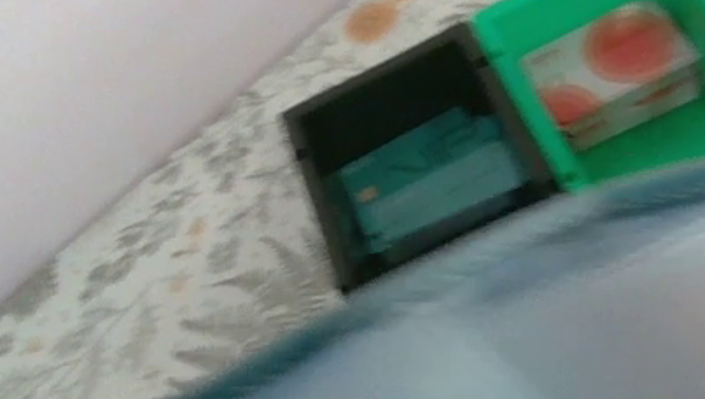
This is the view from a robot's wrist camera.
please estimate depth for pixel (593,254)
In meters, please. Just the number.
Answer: 0.090
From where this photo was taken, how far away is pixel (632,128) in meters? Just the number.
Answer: 0.430
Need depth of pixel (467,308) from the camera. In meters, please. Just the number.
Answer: 0.096
